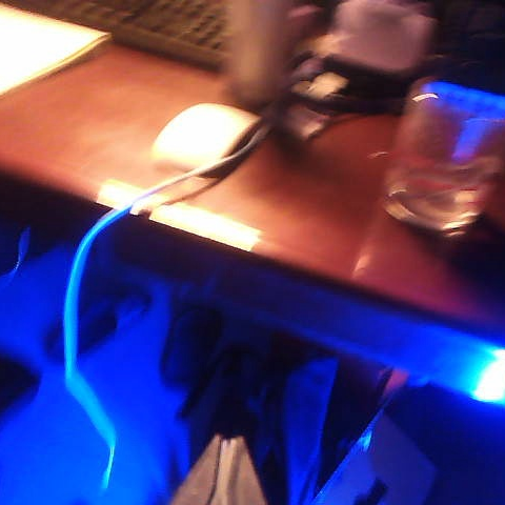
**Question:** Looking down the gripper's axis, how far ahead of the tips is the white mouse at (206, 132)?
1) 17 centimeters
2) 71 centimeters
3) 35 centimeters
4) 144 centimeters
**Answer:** 3

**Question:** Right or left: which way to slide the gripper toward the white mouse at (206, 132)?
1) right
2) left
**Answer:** 2

